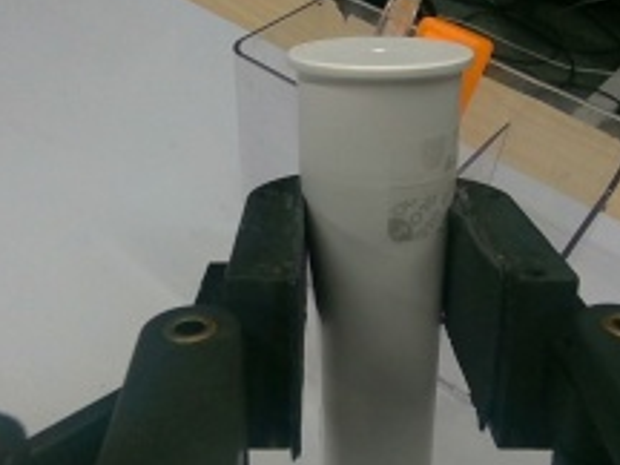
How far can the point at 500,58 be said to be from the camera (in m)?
1.56

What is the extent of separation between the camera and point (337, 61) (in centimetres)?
8.4

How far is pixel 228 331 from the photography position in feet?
0.23

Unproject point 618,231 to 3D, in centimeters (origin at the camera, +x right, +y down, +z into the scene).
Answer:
(15.2, -0.1, 30.4)

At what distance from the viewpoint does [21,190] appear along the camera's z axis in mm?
302

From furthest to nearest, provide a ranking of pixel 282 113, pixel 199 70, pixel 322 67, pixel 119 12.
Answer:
pixel 119 12 → pixel 199 70 → pixel 282 113 → pixel 322 67

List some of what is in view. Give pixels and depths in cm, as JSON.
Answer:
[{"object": "white tube", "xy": [377, 282], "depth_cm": 9.3}]

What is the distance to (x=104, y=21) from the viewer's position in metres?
0.41

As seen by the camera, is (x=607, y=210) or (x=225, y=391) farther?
(x=607, y=210)

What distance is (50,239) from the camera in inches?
11.14

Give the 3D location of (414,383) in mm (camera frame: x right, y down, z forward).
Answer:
(16, 24, 99)

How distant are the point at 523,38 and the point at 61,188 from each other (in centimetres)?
157.8

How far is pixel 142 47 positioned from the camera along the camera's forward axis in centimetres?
39.1

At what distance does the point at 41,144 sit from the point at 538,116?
246mm

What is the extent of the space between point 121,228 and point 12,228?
0.05 m

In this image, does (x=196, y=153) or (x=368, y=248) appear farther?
(x=196, y=153)

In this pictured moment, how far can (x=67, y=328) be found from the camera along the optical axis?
9.96 inches

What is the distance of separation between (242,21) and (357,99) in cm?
39.9
